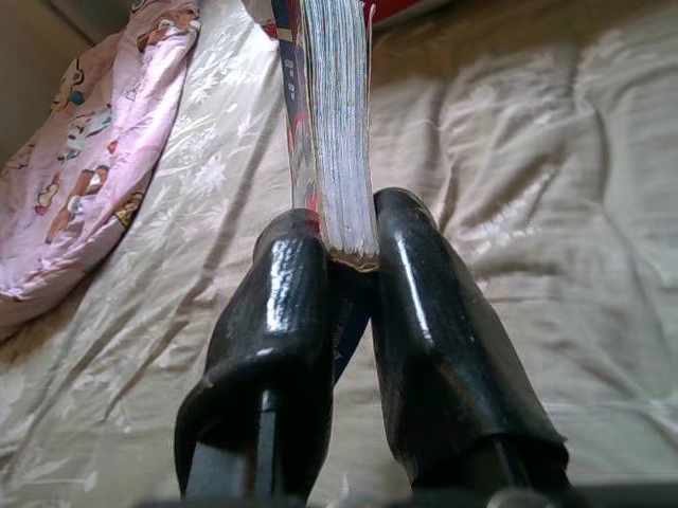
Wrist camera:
Distance from camera: which is greater, point (566,197) or point (35,164)?

point (35,164)

Quick one: depth of point (607,322)?

approx. 0.285 m

Pick the nearer of point (189,115) and point (68,310).

point (68,310)

Find the depth of point (163,123).

approx. 0.842 m

What's the depth to point (160,83)?

approx. 0.903 m

